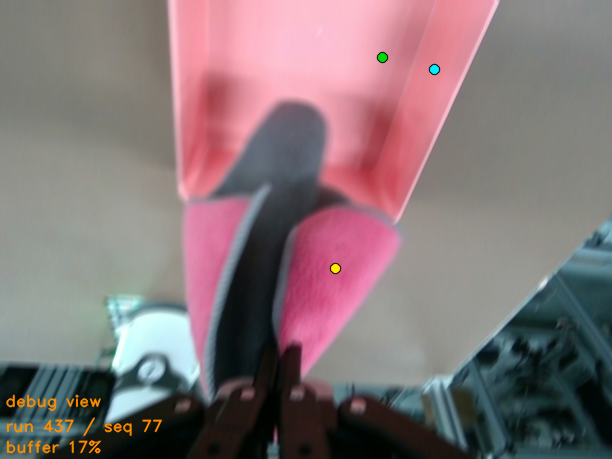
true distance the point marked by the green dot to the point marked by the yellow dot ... 30.8 centimetres.
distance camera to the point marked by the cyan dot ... 35.4 centimetres.
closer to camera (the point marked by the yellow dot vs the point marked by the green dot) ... The point marked by the yellow dot.
